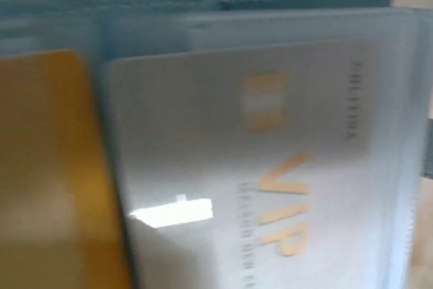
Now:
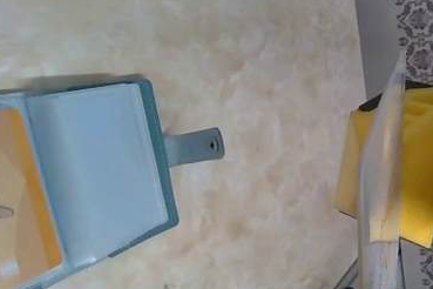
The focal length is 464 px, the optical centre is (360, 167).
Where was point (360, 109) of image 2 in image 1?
moved
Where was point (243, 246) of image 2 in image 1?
[410, 284]
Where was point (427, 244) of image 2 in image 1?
moved
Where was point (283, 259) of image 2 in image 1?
out of view
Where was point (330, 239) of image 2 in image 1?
out of view
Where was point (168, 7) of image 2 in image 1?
out of view
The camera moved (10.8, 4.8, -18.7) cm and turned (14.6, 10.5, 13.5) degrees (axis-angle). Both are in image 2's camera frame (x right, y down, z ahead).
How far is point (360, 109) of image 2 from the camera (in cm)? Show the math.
In image 1: it moved, so can't triangulate
Estimated depth ≈ 14.8 cm
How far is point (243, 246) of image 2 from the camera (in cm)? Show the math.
In image 1: (410, 284)
Lens distortion: small
Corrected for the turn = (410, 284) rotated by (-14.6, -10.5, -13.5) degrees = (369, 412)
Disparity in y = 412 - 246 = 166 px
Pixels from centre = 412 - 167 = 245 px
Depth = (focal length · move down - pixels from centre · move ahead) / disparity = (464 · 4.8 - 245 · (-18.7)) / 166 = (2227.2 - (-4581.5)) / 166 = 6808.7 / 166 = 41.0 cm
